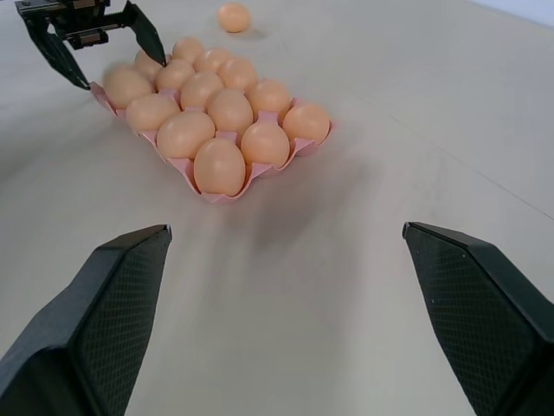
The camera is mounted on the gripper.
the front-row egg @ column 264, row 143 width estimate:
1.5 in
